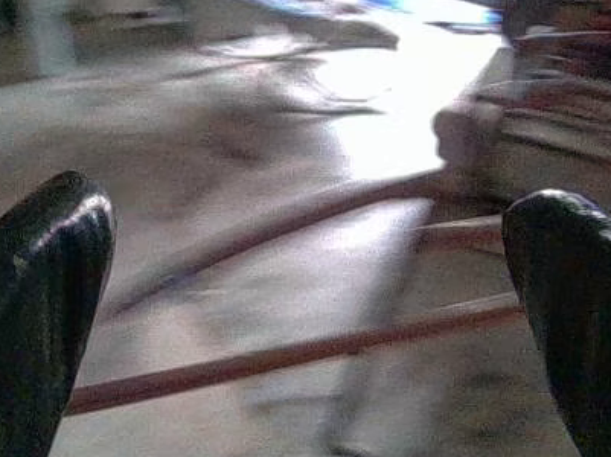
> So how much further back is the spot at <398, 444> than the spot at <11, 407>, then?
(a) 0.831 m
(b) 1.219 m
(a) 0.831 m
> How far is the spot at <12, 331> from where the picture was taken?
(a) 0.064 m
(b) 0.117 m
(a) 0.064 m
> How far are the spot at <12, 331> and the spot at <14, 320> from each other in m?
0.001 m
> How far is the spot at <11, 407> located from the spot at <398, 444>?
(a) 1.377 m
(b) 0.889 m
(c) 0.575 m
(b) 0.889 m
> Which has more distance from the camera: the spot at <599, 261> or the spot at <386, 448>?
(a) the spot at <599, 261>
(b) the spot at <386, 448>
(b) the spot at <386, 448>
> Estimate the camera's range to the spot at <19, 448>.
(a) 0.069 m
(b) 0.033 m
(a) 0.069 m
> What distance is the spot at <14, 320> from the camera at?
(a) 0.118 m
(b) 0.065 m
(c) 0.036 m
(d) 0.020 m
(b) 0.065 m
